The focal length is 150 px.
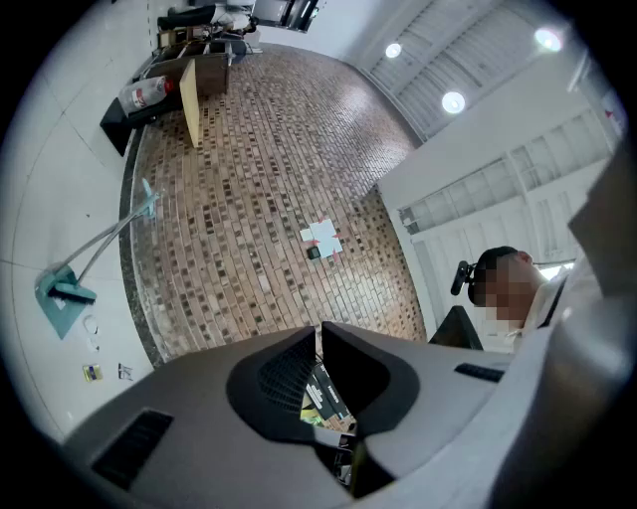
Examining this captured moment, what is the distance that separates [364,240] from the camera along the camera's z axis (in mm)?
1401

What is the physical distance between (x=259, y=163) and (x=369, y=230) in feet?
3.914

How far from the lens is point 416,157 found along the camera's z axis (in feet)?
4.131

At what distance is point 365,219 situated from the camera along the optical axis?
4.795 ft

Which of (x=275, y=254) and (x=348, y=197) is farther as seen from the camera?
(x=348, y=197)

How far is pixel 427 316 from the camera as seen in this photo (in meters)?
1.606

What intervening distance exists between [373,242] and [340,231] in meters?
0.384

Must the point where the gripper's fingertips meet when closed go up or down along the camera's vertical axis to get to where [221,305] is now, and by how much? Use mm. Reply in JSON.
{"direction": "down", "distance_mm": 295}

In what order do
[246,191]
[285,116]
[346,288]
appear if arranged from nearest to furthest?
[246,191], [346,288], [285,116]

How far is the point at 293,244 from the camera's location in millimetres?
1112

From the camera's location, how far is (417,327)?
1500 mm

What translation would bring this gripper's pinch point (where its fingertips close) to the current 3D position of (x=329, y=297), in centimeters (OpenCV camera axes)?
(6.7, 30.8, 103.2)

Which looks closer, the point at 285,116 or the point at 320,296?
the point at 320,296

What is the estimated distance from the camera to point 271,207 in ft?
3.603

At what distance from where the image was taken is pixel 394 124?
8.253ft

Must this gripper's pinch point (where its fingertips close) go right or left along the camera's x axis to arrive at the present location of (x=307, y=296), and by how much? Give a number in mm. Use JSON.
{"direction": "left", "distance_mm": 105}

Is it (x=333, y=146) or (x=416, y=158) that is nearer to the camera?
(x=416, y=158)

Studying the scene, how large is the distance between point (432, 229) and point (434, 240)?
0.577 feet

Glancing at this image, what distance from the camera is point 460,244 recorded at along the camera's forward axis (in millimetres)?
1380

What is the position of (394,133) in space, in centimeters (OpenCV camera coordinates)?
(146.9, -233.9, 234.6)

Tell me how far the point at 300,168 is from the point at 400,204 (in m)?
1.162

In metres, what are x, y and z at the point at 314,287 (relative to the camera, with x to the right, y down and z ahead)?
(-0.047, 0.273, 1.109)

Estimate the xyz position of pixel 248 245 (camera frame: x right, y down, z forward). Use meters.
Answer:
(-0.497, -0.045, 0.981)

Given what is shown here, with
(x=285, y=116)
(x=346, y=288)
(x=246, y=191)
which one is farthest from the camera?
(x=285, y=116)

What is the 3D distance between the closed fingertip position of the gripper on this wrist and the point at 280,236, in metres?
1.033

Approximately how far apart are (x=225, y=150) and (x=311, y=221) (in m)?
0.983

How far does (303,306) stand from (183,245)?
933 millimetres
